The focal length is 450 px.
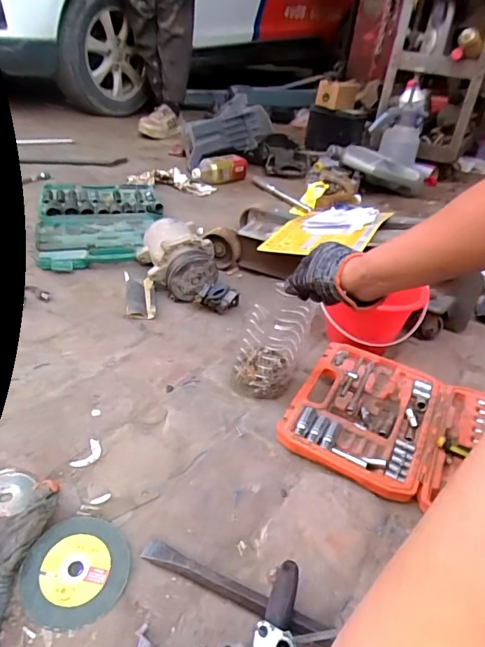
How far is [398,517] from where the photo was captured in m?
0.558

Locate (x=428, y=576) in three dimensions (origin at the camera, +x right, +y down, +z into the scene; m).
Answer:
(0.083, 0.113, 0.203)

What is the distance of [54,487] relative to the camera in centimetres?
50.5

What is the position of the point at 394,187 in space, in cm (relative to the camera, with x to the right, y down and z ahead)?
(52.3, -46.8, 156.1)

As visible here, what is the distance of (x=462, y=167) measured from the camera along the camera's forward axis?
2.031m

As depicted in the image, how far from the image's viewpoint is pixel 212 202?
4.392 feet

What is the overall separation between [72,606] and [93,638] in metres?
0.037

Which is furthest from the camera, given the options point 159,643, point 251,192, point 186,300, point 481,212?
point 251,192

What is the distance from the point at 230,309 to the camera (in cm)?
88.4

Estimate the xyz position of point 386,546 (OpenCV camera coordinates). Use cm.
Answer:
(16.7, 25.8, 52.5)

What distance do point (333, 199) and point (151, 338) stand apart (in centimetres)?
83.3

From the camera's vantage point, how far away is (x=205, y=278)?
0.867 metres

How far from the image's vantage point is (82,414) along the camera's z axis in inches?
25.01

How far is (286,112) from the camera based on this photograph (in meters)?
2.568

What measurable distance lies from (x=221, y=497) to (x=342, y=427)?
196 millimetres

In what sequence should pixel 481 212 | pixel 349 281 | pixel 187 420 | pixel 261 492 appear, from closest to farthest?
pixel 481 212 < pixel 349 281 < pixel 261 492 < pixel 187 420

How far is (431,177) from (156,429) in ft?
5.419

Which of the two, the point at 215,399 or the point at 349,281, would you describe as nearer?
the point at 349,281

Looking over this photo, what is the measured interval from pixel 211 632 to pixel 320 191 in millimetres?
1262

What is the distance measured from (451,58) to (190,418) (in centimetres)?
160.5

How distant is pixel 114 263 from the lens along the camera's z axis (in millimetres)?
976

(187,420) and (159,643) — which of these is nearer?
(159,643)
